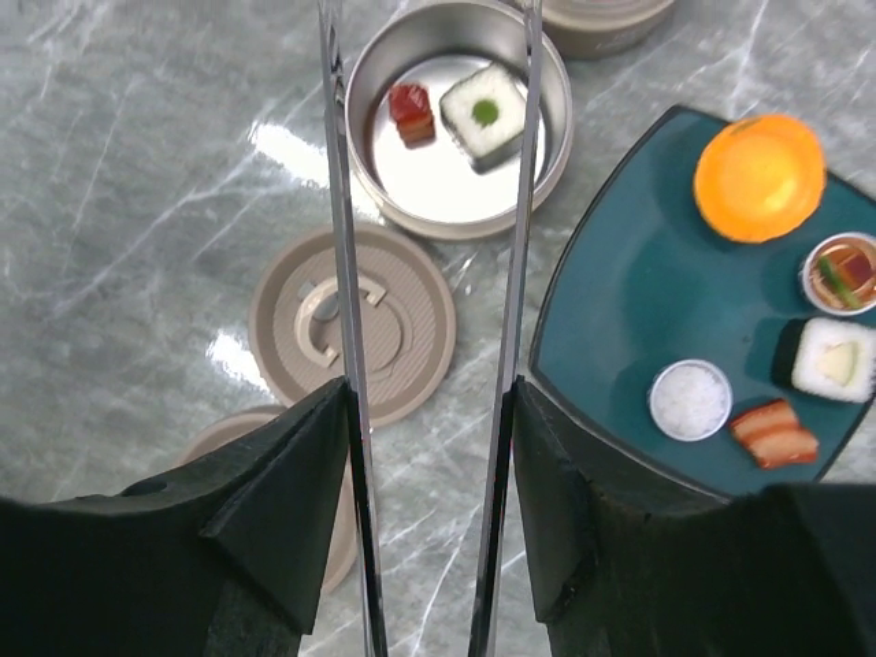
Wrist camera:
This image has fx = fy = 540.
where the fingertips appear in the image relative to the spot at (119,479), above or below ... above
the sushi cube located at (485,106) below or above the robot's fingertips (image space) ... above
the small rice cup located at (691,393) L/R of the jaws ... right
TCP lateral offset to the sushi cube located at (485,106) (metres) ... right by 0.023
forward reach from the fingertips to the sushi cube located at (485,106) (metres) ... 0.188
